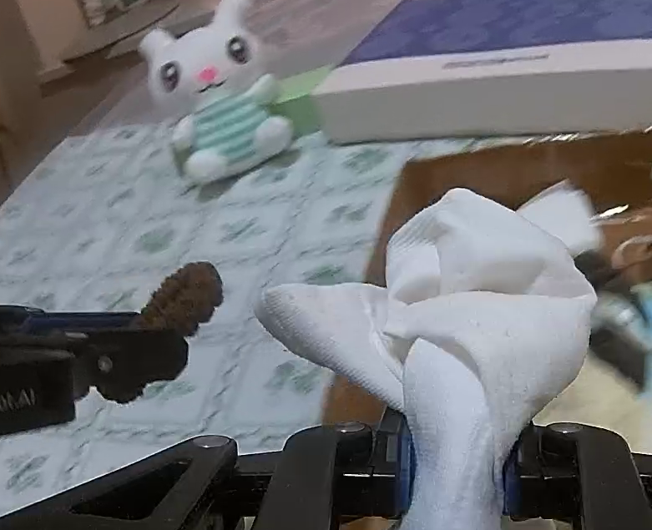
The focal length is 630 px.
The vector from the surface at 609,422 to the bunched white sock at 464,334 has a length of 137 mm.
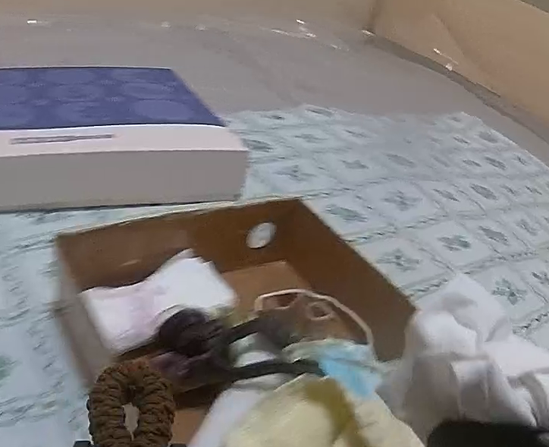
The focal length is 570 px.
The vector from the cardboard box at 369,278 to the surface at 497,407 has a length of 260 mm.
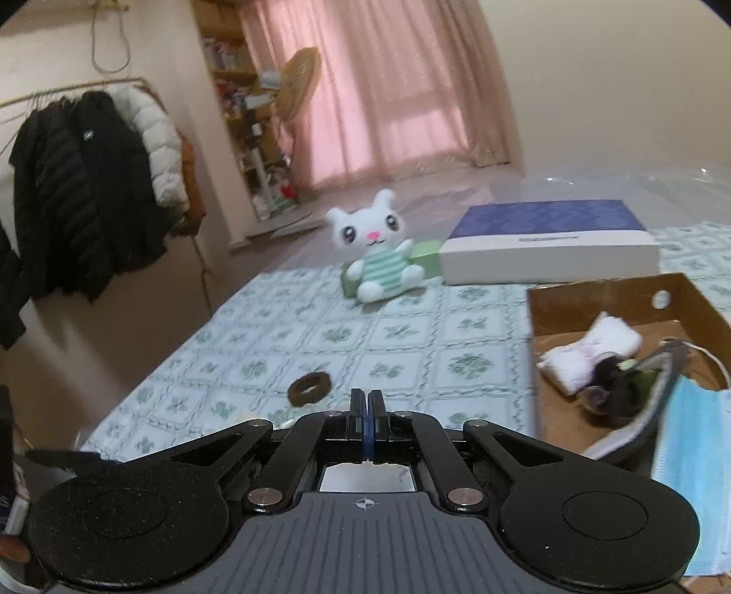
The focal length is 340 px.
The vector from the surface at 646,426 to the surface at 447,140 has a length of 2028 mm.
